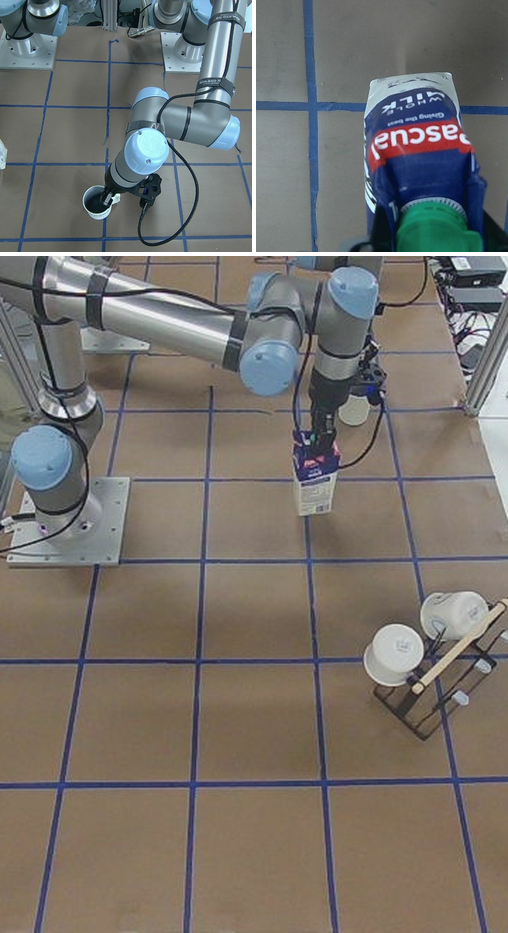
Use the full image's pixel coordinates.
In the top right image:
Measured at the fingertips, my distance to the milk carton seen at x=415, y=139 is 46 mm.
